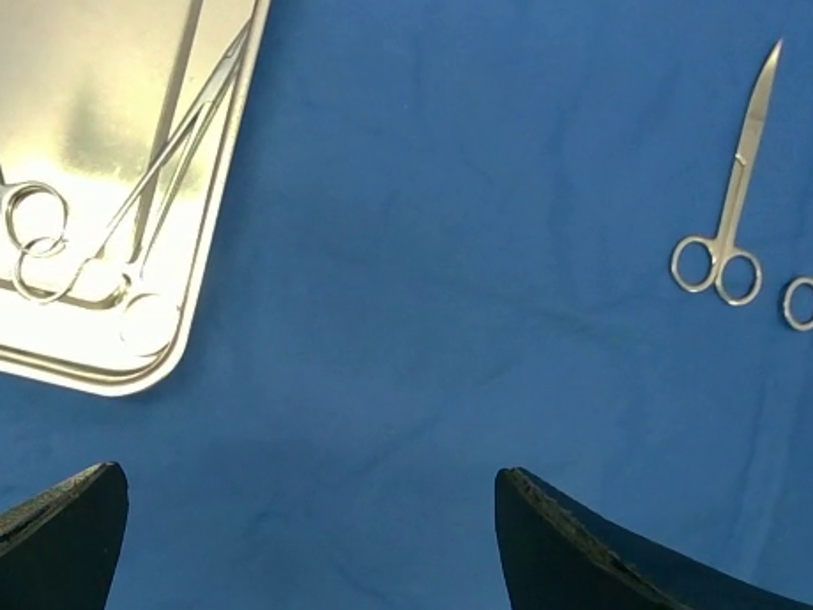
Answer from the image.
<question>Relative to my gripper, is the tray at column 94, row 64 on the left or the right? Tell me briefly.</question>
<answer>Hmm, left.</answer>
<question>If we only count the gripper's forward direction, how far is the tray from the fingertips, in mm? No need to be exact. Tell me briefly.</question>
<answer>Something like 224 mm.</answer>
